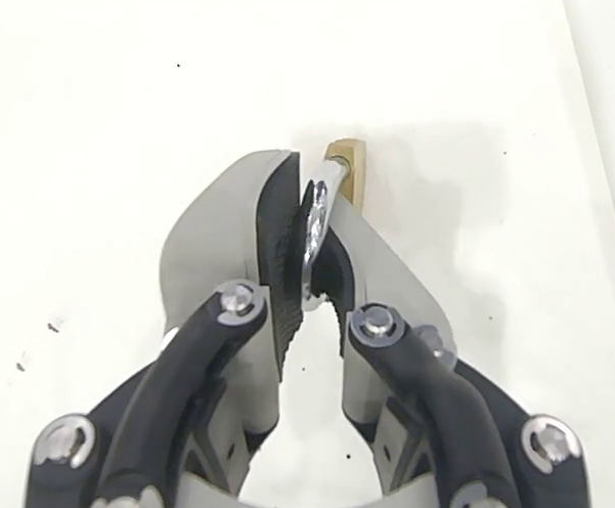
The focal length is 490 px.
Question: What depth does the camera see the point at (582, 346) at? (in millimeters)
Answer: 168 millimeters

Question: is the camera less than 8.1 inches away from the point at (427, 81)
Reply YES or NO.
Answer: YES

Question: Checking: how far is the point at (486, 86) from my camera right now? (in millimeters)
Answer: 153 millimeters

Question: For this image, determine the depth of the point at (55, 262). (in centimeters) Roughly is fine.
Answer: 19 centimeters

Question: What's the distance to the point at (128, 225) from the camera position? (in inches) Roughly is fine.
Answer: 7 inches

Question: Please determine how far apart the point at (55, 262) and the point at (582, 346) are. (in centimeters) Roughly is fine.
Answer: 20 centimeters

